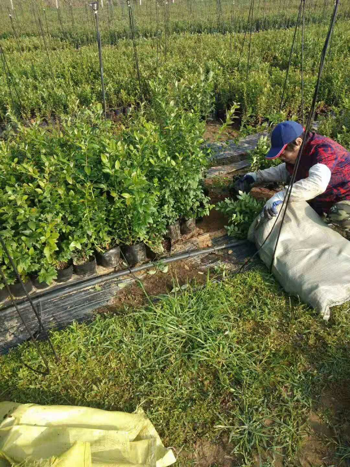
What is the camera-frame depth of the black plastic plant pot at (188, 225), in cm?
353.3
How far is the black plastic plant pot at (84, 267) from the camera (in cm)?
310.0
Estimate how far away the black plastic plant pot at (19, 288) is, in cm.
290.0
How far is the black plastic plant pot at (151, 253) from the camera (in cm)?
336.1
